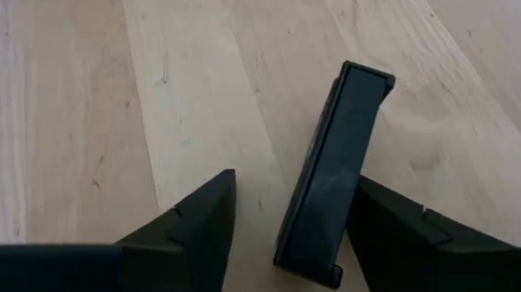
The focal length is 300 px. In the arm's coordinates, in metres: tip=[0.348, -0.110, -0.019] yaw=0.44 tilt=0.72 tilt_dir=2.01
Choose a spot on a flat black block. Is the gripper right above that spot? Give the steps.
Flat black block: pixel (336, 180)
Going straight down, the gripper lands at: (287, 181)
Offset right in the picture ≈ 0.011 m
Offset up in the picture ≈ -0.005 m
Picture right, in the arm's axes = (cos(yaw), sin(yaw)) = (cos(0.44), sin(0.44)) = (0.905, 0.426)
Picture up, in the arm's axes = (-sin(yaw), cos(yaw)) = (-0.426, 0.905)
Move = offset right × picture right + offset up × picture up = 0.011 × (0.905, 0.426) + (-0.005) × (-0.426, 0.905) = (0.012, 0.000) m
Goal = tip + move = (0.348, -0.110) + (0.012, 0.000) = (0.360, -0.110) m
Distance to move = √(0.012² + 0.000²) = 0.012 m
Lined up (within 0.02 m)? 0.012 < 0.02, so yes
